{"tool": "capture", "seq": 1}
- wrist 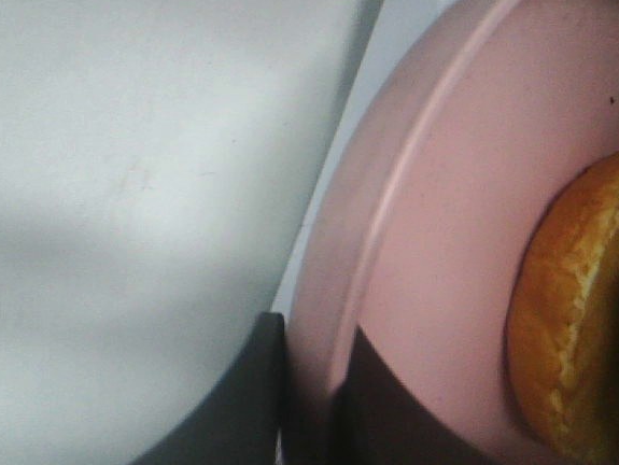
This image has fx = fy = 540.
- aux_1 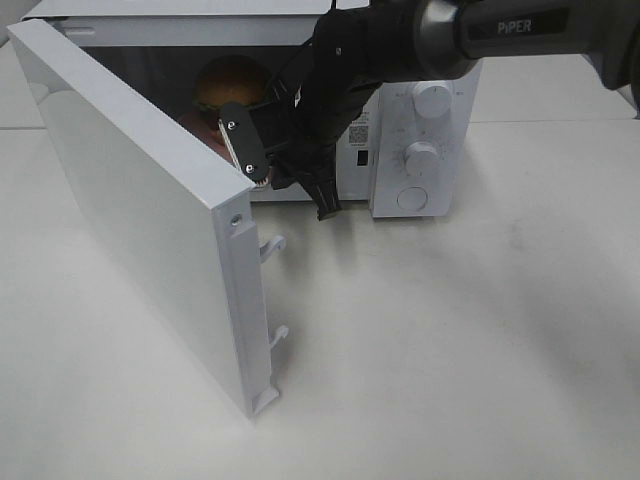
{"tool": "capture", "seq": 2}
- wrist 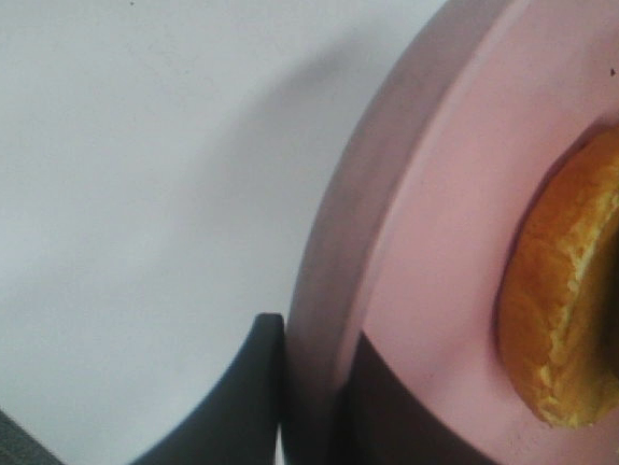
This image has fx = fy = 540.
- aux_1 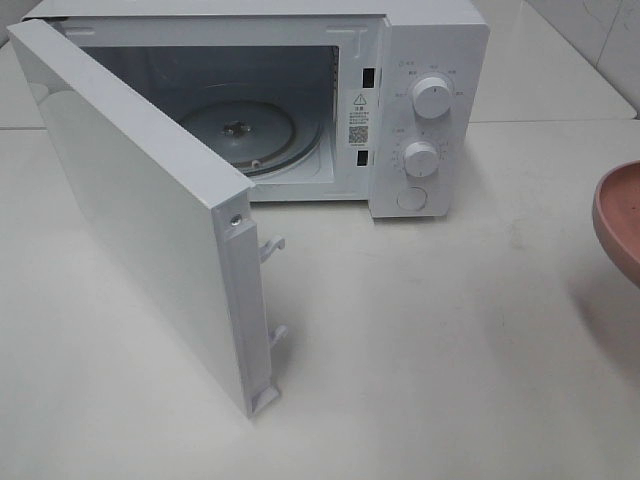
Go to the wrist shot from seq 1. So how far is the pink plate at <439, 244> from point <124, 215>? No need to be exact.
95 millimeters

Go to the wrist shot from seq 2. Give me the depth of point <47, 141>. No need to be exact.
195 millimeters

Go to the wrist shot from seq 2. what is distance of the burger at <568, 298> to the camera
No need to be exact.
146 millimeters

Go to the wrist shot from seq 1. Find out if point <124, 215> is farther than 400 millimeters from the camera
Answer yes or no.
no

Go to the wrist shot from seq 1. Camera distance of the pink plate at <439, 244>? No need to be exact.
132 millimeters

